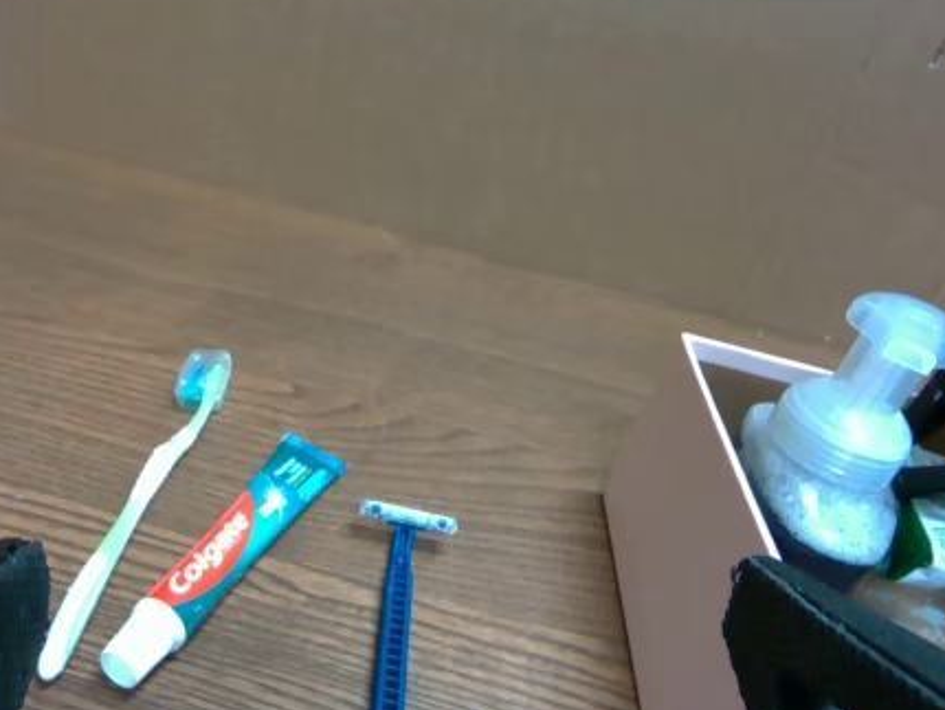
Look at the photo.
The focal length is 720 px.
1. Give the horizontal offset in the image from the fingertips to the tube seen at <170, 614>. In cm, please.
Left 7.3 cm
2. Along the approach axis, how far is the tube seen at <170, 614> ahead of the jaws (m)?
About 0.107 m
